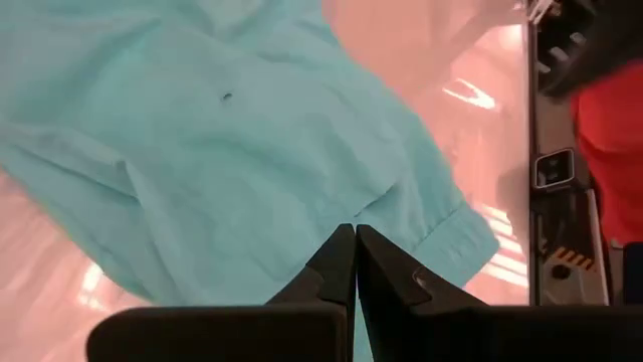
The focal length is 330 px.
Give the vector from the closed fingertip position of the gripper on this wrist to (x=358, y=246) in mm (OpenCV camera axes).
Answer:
(-1, -2, -20)

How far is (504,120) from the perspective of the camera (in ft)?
1.402

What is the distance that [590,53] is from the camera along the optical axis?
183mm

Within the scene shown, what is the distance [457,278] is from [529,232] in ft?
0.499

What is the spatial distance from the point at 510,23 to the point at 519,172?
27.3cm

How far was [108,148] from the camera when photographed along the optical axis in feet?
0.754

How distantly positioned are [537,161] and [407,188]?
0.719ft

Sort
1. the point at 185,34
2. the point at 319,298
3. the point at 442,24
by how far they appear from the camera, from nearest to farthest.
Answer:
1. the point at 319,298
2. the point at 185,34
3. the point at 442,24

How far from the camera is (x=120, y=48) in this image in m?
0.260

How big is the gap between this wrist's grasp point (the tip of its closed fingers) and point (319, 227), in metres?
0.152

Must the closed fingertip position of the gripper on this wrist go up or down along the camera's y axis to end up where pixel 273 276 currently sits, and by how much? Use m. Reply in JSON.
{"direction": "down", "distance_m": 0.047}

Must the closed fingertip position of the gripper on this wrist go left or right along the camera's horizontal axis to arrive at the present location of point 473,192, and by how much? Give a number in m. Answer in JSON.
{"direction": "right", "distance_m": 0.157}

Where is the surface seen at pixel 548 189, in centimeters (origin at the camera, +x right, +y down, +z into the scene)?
(26.2, 0.6, 37.8)

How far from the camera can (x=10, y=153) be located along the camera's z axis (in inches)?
8.29

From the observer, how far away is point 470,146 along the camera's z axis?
386 millimetres

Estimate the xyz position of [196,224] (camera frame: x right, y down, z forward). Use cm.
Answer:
(-9.2, 2.9, 23.2)

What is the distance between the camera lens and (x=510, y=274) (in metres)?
0.342

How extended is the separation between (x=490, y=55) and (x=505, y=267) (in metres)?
0.304

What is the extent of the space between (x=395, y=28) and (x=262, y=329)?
1.433 ft

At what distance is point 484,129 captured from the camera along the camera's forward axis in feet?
1.332

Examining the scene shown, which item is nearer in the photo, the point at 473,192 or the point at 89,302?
the point at 89,302

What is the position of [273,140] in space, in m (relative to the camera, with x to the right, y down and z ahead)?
(-0.042, -0.036, 0.267)

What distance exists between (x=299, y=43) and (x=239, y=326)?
32.6 centimetres

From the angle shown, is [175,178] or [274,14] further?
[274,14]

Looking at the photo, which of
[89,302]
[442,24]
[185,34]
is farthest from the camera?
[442,24]

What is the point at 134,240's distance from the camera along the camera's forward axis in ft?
0.715

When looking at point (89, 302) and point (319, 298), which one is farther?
point (89, 302)
